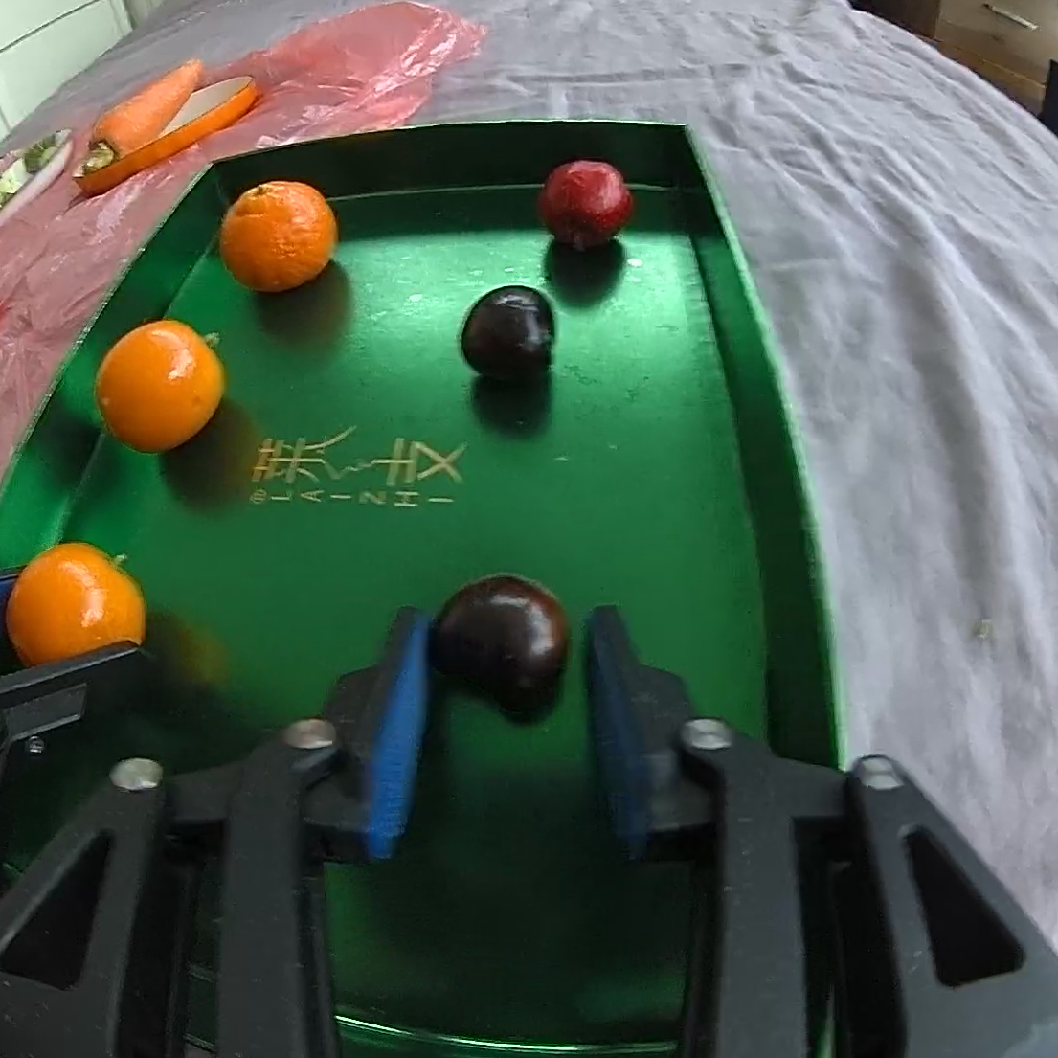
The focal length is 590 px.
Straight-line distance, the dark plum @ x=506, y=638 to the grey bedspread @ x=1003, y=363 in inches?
7.6 inches.
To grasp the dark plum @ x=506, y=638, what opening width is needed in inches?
1.1 inches.
